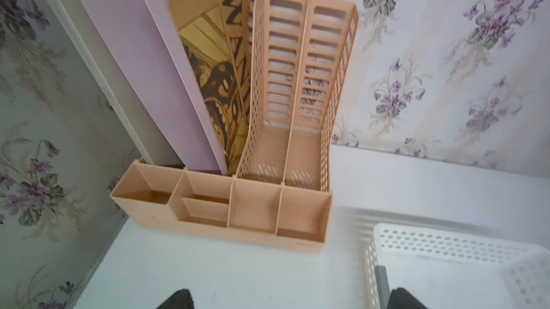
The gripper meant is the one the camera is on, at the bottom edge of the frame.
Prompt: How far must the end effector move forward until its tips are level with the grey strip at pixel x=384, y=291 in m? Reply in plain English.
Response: It's 0.117m.

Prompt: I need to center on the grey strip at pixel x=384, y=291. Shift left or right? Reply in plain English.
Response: Right, as far as I can tell.

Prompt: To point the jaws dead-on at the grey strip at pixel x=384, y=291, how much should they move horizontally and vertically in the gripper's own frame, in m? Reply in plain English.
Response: It's 0.121m right and 0.152m down in the gripper's frame.

